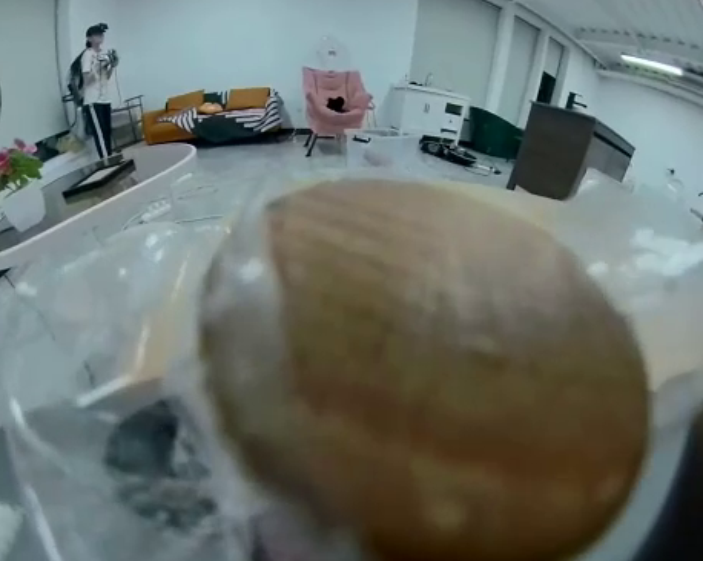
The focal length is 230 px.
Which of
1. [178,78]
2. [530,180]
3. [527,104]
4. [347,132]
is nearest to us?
[530,180]

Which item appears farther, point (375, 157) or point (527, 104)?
point (527, 104)

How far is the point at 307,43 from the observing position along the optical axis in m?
2.058

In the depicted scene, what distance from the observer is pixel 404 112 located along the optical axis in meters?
2.578

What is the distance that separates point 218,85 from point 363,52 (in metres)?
2.002

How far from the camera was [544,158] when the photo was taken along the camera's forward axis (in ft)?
3.382

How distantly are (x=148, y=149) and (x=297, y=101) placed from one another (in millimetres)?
2863

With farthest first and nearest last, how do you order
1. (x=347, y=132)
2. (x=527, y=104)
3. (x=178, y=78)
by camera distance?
(x=527, y=104) > (x=178, y=78) > (x=347, y=132)

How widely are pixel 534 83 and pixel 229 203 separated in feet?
17.915

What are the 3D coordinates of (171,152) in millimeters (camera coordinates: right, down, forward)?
(-537, -364, 519)

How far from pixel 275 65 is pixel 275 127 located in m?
1.016

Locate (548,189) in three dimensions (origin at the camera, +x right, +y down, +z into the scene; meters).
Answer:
(1.174, -0.513, 1.055)

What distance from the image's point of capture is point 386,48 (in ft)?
7.411

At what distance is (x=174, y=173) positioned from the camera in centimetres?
35.6

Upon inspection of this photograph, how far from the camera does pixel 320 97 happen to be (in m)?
1.905

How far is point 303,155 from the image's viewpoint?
6.573 feet

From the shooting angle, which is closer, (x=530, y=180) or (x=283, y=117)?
(x=530, y=180)

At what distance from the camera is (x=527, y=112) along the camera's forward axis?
3159mm

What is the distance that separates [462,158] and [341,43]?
2235mm

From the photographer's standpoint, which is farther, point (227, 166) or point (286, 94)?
point (286, 94)

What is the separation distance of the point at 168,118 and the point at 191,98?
0.466 m

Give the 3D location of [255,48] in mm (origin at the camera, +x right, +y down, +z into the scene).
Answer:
(-1246, -2905, 1961)

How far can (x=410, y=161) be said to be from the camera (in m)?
1.954
